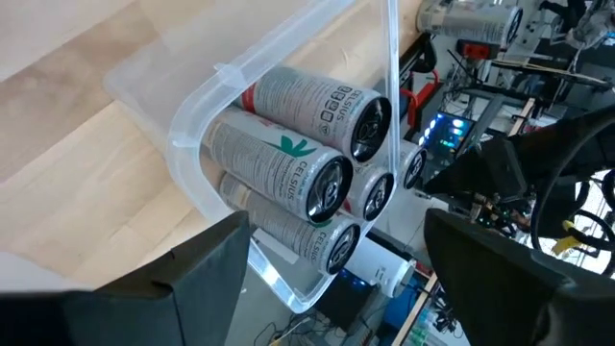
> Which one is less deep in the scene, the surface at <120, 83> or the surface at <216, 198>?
surface at <216, 198>
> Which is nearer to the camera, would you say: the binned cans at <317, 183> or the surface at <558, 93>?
binned cans at <317, 183>
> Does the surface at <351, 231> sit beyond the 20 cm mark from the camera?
yep
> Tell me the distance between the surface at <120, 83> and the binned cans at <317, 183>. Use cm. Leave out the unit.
17.0
